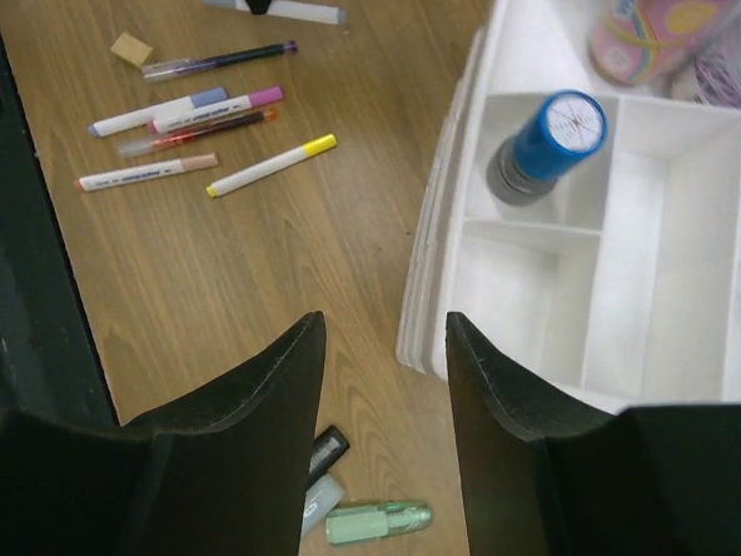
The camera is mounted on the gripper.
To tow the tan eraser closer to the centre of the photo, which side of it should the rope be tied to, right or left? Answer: right
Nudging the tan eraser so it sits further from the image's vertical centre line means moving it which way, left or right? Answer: left
